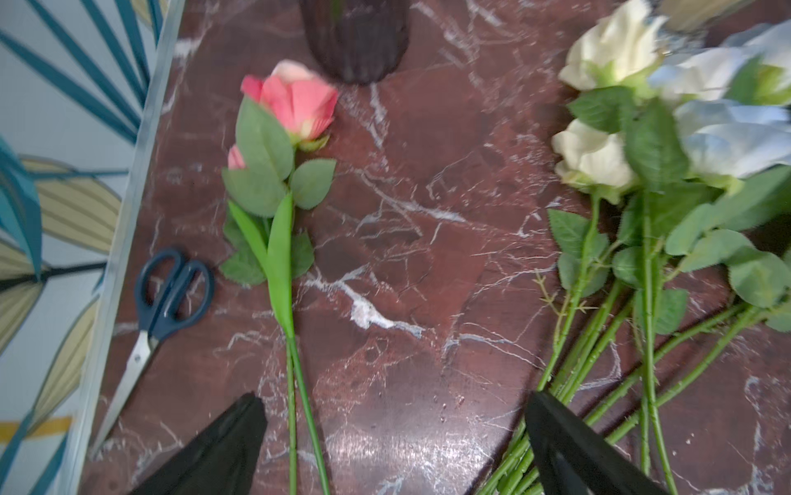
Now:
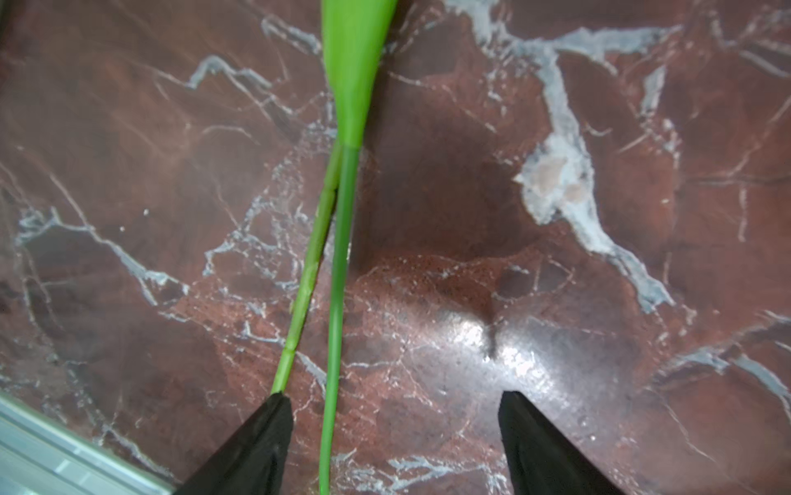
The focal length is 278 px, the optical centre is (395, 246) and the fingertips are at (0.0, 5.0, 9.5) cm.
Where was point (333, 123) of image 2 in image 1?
[284, 334]
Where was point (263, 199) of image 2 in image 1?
[264, 377]
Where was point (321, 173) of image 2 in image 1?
[285, 353]
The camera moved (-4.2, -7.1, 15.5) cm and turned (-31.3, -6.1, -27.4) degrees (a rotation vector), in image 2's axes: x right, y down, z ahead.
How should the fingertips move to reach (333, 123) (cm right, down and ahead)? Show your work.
Same point in image 1: (284, 334)
Lens distortion: small, but non-square pixels can throw off triangulation
Estimated depth ≈ 8.9 cm
Right of the camera ≈ -2.0 cm
Down from the camera ≈ -3.7 cm
From the fingertips = (right, down, depth) − fingertips = (-2.0, -3.7, 8.9) − (0.0, 5.0, 9.5) = (-2.0, -8.7, -0.6) cm
Is that point where the fingertips would close? no
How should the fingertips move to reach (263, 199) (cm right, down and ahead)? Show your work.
Same point in image 1: (264, 377)
Lens distortion: small, but non-square pixels can throw off triangulation
Estimated depth ≈ 10.1 cm
Right of the camera = (x − centre x) × depth ÷ focal length = (263 − 395) × 10.1 ÷ 278 = -4.8 cm
Down from the camera = (y − centre y) × depth ÷ focal length = (199 − 246) × 10.1 ÷ 278 = -1.7 cm
From the fingertips = (right, down, depth) − fingertips = (-4.8, -1.7, 10.1) − (0.0, 5.0, 9.5) = (-4.8, -6.7, 0.6) cm
Is that point where the fingertips would close? no
